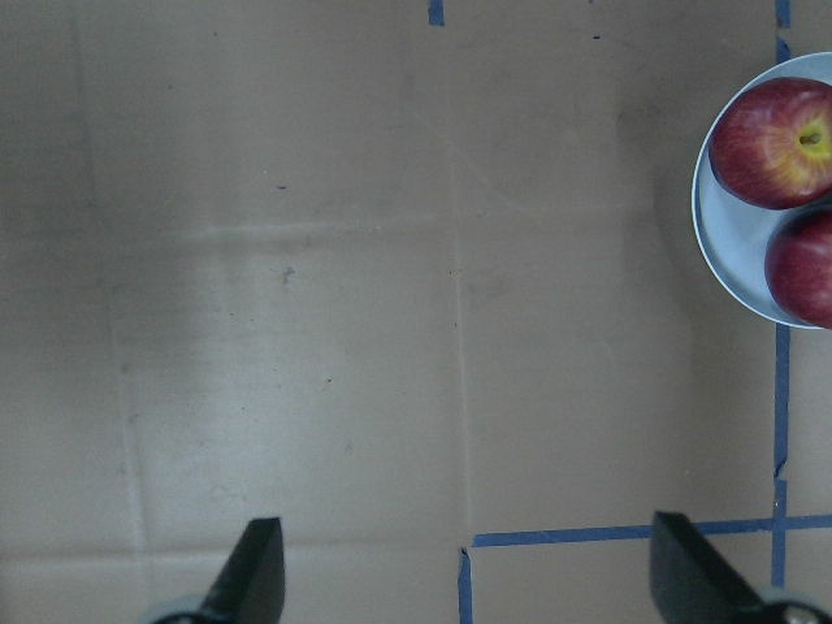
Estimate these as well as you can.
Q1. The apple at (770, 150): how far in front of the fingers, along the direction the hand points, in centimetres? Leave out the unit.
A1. 20.6

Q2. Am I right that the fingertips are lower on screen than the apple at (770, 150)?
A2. yes

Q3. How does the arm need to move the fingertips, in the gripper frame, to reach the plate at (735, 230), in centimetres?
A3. right: 20.5, up: 8.5 and forward: 26.8

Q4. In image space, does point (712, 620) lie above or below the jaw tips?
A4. below

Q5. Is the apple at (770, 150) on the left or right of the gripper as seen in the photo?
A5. right

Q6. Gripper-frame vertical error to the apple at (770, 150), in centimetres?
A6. up: 13.0

